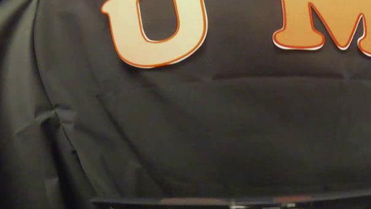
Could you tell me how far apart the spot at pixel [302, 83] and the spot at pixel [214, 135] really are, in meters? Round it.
Approximately 0.28 meters.

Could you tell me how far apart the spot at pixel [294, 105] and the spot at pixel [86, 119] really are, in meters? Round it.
Approximately 0.62 meters.

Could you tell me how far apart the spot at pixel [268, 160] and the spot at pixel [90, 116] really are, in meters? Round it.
Approximately 0.58 meters.

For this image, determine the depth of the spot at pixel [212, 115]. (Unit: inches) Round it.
Approximately 20 inches.

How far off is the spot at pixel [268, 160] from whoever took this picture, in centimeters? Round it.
Approximately 49 centimeters.

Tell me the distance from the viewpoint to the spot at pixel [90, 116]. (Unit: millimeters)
Approximately 608 millimeters.

